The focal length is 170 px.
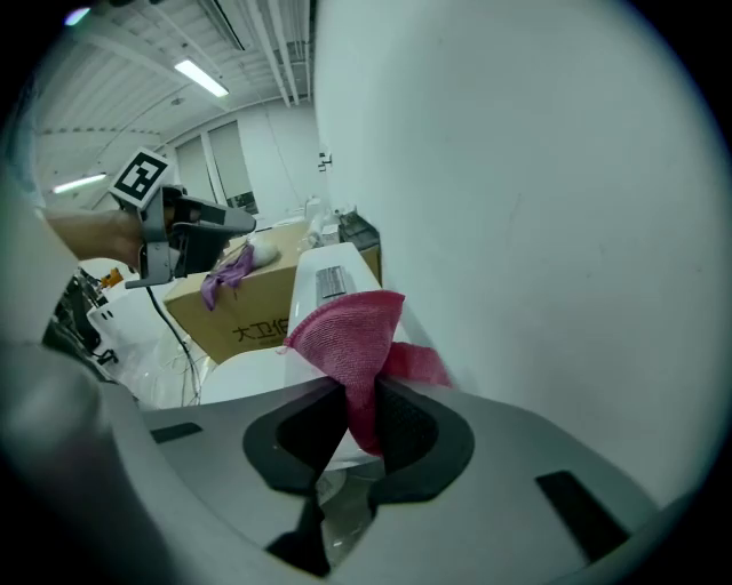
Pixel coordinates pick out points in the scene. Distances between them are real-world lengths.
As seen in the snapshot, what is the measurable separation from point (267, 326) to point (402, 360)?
62.1cm

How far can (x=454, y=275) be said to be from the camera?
0.700 ft

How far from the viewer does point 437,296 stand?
0.268 metres

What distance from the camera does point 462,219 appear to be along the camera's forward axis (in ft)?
0.568

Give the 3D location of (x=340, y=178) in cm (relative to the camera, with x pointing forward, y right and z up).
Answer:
(110.1, -16.0, 78.3)

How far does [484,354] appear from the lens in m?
0.176

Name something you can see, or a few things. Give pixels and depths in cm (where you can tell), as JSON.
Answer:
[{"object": "pink cloth", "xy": [349, 333], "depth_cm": 10.1}, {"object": "tank", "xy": [326, 301]}]

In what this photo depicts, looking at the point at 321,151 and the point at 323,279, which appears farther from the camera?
the point at 321,151

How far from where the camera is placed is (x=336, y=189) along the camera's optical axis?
1.419 metres

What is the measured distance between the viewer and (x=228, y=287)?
1.505 feet

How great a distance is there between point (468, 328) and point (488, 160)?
0.192 m

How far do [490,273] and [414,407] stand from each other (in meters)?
0.156

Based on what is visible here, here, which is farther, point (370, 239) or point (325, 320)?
point (370, 239)

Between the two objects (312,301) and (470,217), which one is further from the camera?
(312,301)

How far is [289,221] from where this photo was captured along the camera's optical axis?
211.8cm

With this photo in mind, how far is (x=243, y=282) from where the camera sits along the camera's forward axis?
46.8cm

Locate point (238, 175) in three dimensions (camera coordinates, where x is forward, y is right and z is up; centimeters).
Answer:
(280.1, -263.8, 241.4)

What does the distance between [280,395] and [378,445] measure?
0.077m
